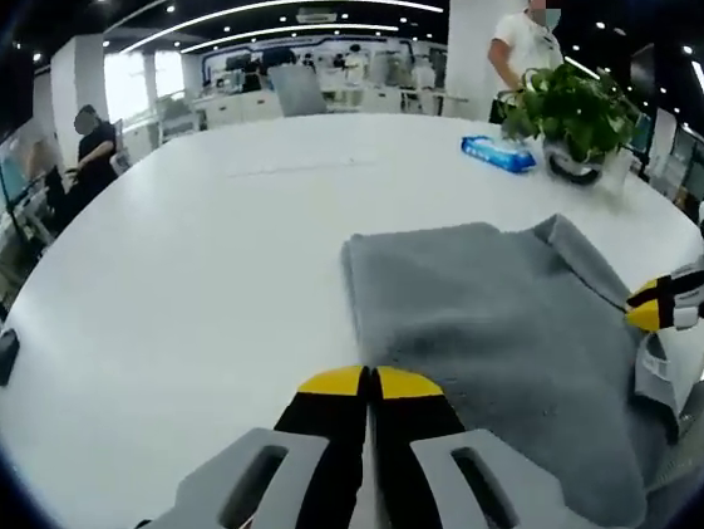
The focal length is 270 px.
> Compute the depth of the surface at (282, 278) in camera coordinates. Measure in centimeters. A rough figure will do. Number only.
23
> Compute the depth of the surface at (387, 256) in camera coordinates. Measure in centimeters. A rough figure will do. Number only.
24
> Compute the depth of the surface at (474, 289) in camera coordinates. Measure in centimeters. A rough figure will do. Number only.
21
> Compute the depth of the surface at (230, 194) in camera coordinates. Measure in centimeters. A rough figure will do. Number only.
38
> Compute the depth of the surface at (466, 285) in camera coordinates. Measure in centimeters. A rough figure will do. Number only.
21
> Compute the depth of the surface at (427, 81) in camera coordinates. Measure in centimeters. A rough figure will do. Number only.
240
